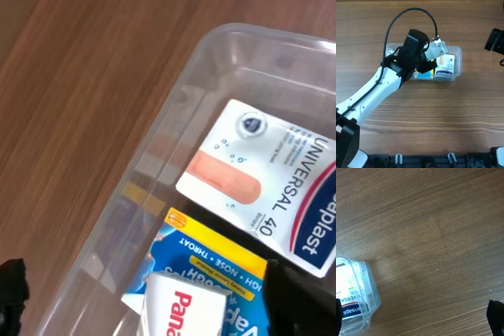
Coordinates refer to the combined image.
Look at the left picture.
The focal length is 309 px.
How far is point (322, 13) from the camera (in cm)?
25.4
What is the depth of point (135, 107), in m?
0.30
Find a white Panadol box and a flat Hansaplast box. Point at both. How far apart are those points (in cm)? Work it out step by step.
White Panadol box: pixel (184, 312), depth ≈ 18.4 cm
Flat Hansaplast box: pixel (283, 188), depth ≈ 19.4 cm
Gap across the image ≈ 9.7 cm
Depth gap = 19.4 − 18.4 = 1.0 cm
Straight-line distance = √(gap across the image² + depth gap²) = √(9.7² + 1.0²) = 9.8 cm
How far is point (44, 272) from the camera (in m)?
0.30
